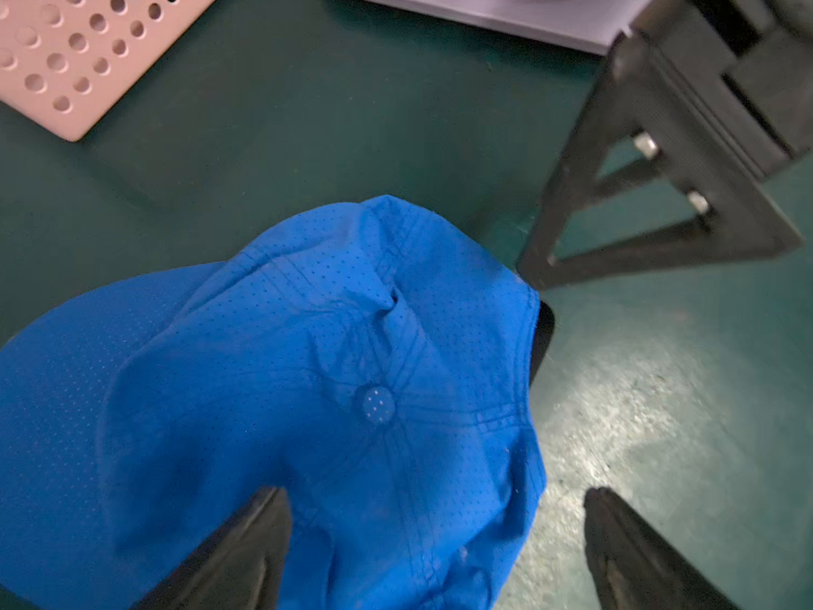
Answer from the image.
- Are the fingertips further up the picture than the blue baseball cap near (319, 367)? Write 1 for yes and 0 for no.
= 0
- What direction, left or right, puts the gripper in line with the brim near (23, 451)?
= left
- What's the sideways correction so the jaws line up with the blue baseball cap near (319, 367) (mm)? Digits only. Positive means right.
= -50
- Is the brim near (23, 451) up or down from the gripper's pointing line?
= down
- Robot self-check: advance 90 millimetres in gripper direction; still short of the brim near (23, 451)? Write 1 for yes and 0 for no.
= 0
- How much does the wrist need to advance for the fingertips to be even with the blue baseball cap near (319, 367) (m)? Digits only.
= 0.067
